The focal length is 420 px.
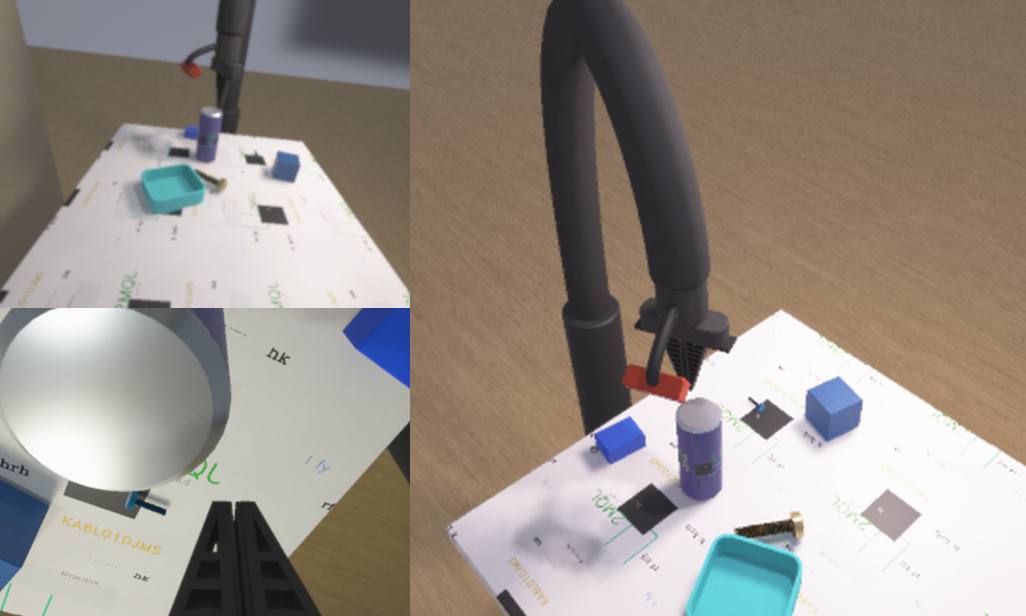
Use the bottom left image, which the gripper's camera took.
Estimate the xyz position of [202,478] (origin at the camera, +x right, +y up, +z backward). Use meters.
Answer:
(-0.002, -0.010, -0.273)

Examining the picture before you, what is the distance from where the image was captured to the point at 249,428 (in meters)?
0.249

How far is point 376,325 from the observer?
18.7 cm

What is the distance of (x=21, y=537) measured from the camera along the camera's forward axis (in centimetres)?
25.9

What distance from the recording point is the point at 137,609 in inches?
14.15

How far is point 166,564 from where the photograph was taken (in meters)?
0.325

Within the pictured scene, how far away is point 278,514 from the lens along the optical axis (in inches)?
11.48

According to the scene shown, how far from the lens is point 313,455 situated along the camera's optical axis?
0.261 m

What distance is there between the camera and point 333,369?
22.6 cm

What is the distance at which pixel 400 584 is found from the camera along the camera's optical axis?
1334 mm

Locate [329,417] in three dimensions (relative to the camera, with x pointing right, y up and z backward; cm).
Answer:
(7.3, 2.6, -24.4)
